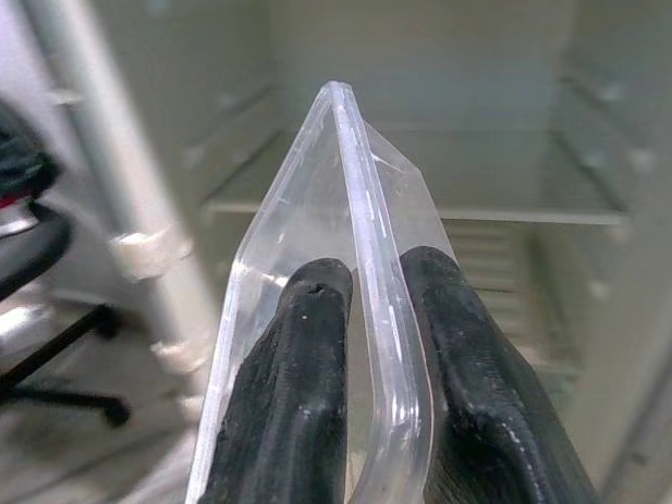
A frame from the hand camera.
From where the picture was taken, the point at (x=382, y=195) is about 4 in away.
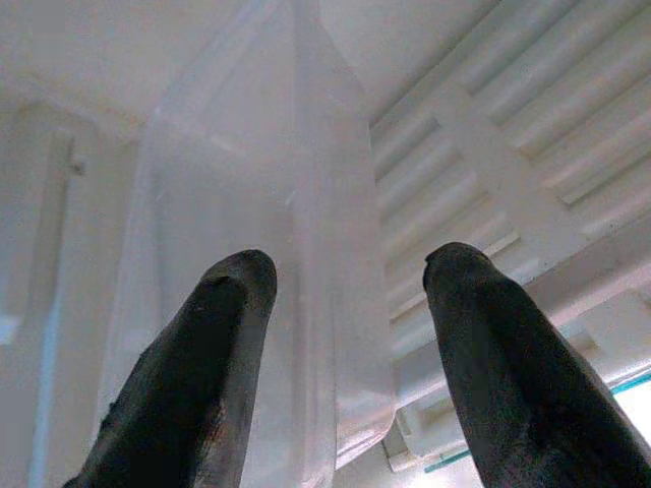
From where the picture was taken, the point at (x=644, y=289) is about 7 in away.
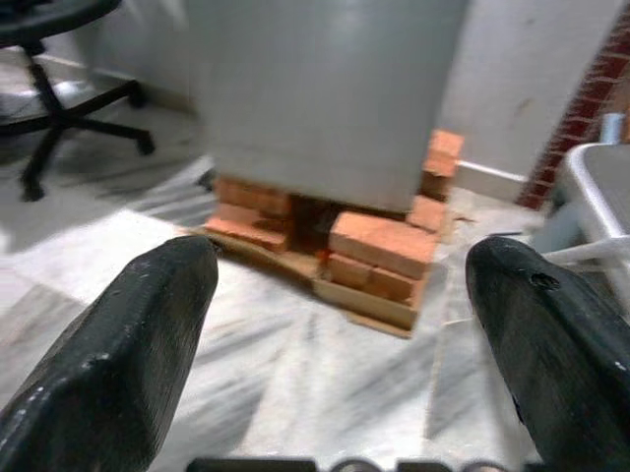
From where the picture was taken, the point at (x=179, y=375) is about 3 in away.
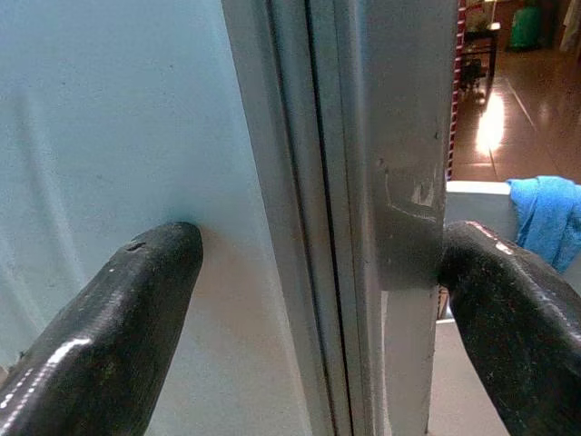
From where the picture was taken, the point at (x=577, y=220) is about 18 in away.
